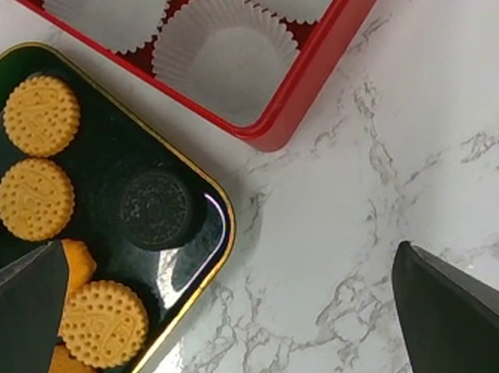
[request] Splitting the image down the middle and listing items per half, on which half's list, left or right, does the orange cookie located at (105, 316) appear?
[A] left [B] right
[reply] A
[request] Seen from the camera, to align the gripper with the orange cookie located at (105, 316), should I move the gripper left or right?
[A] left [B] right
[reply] A
